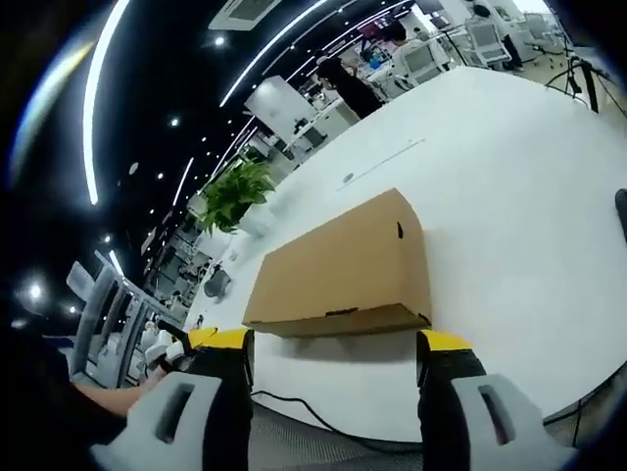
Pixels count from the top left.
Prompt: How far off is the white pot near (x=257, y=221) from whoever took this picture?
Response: 31.9 inches from the camera.

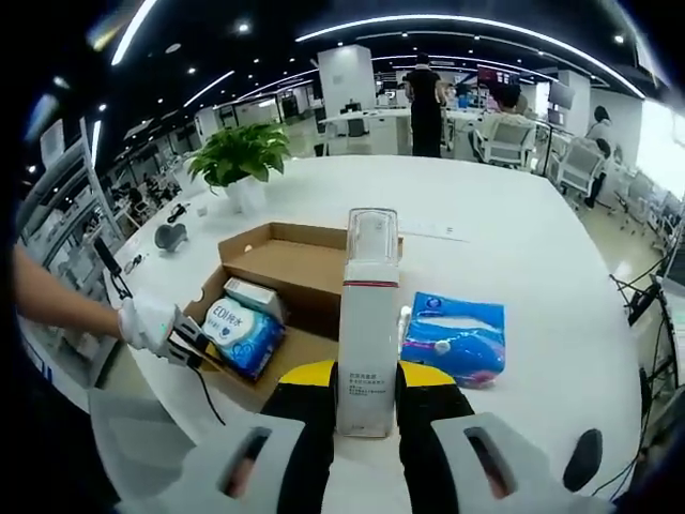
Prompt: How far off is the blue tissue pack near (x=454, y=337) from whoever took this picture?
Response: 9.3 inches from the camera.

